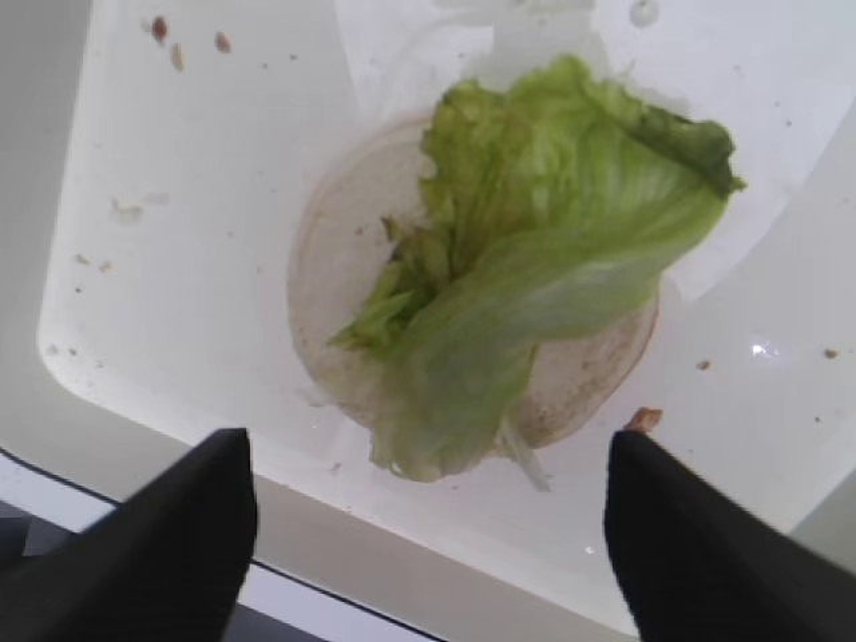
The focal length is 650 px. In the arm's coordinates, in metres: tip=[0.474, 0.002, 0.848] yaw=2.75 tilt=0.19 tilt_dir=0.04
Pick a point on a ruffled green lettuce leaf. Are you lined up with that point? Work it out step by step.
Ruffled green lettuce leaf: pixel (535, 286)
Going straight down, the gripper lands at: (454, 387)
Gap right in the image ≈ 0.017 m
Gap up in the image ≈ 0.027 m
Image right, in the arm's axes = (cos(yaw), sin(yaw)) = (cos(2.75), sin(2.75)) = (-0.924, 0.382)
Image up, in the arm's axes = (-sin(yaw), cos(yaw)) = (-0.382, -0.924)
Move = gap right * image right + gap up * image up = 0.017 * (-0.924, 0.382) + 0.027 * (-0.382, -0.924) = (-0.026, -0.018) m
Goal = tip + move = (0.474, 0.002) + (-0.026, -0.018) = (0.448, -0.016) m
Length of the move = sqrt((-0.026)^2 + (-0.018)^2) = 0.032 m
Lined up (within 0.02 m)? 0.032 >= 0.02, so no
